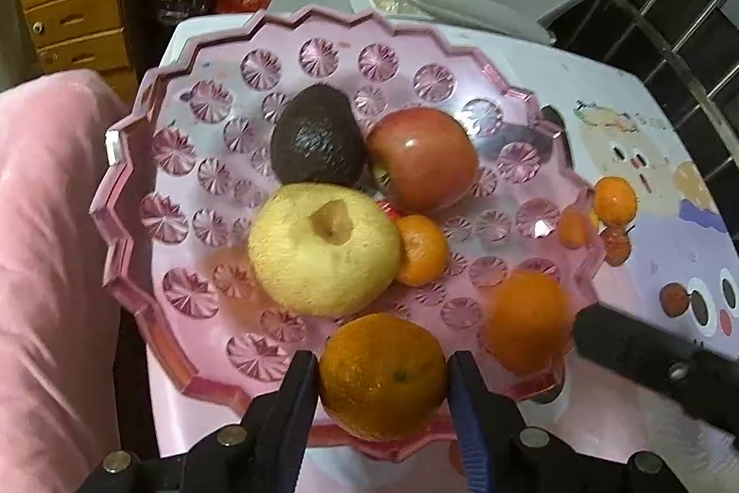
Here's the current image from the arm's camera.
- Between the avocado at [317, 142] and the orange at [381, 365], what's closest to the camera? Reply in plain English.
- Of the orange at [381, 365] and the avocado at [317, 142], the one nearer the lens is the orange.
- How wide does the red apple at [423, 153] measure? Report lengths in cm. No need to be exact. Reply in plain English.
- The estimated width of the red apple at [423, 153] is 6 cm.
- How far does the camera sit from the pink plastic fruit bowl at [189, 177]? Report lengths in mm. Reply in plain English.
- In camera coordinates, the pink plastic fruit bowl at [189, 177] has a depth of 199 mm.
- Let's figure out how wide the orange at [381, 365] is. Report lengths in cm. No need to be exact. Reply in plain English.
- In reality, the orange at [381, 365] is 4 cm wide.
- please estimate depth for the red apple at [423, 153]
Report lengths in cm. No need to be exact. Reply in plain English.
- The camera sees the red apple at [423, 153] at a depth of 21 cm.
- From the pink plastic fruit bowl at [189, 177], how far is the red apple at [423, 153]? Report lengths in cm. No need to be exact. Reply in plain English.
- distance from the pink plastic fruit bowl at [189, 177] to the red apple at [423, 153] is roughly 13 cm
